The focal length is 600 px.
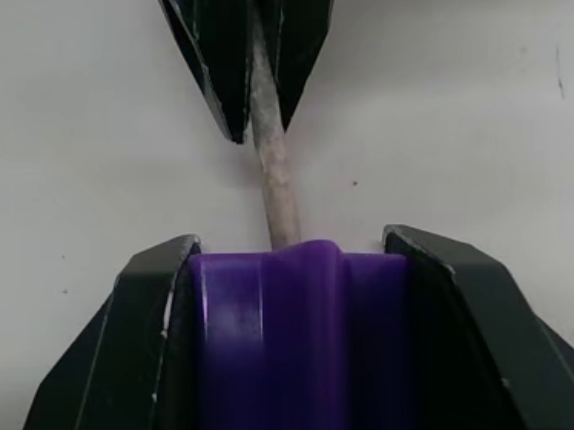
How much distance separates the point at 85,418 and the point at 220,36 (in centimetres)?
5.4

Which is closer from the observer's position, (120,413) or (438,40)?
(120,413)

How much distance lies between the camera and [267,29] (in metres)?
0.091

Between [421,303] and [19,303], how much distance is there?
65mm

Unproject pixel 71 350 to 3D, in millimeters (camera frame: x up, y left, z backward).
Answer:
(-16, 25, -67)

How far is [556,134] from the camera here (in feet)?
0.393

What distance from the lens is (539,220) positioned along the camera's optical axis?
0.113 metres

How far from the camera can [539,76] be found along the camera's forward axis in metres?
0.123

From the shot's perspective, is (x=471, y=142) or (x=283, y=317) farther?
(x=471, y=142)

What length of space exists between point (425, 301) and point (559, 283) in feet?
0.139

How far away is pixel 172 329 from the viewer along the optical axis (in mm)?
71

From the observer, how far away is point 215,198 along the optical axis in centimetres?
10.6

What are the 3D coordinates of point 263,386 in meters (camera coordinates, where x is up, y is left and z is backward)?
(-0.022, 0.003, -0.078)

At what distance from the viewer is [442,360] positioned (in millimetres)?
73

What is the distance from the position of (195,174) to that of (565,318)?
6.8 cm

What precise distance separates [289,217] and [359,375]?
0.101 ft

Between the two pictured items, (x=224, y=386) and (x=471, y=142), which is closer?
(x=224, y=386)

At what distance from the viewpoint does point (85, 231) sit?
0.337ft

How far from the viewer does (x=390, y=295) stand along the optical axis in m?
0.083

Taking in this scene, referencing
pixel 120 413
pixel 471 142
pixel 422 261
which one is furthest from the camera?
pixel 471 142

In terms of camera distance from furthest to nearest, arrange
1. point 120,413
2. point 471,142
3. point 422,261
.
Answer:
point 471,142
point 422,261
point 120,413

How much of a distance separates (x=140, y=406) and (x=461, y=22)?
0.324 ft

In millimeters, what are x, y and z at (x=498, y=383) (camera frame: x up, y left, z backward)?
(-17, -21, -62)
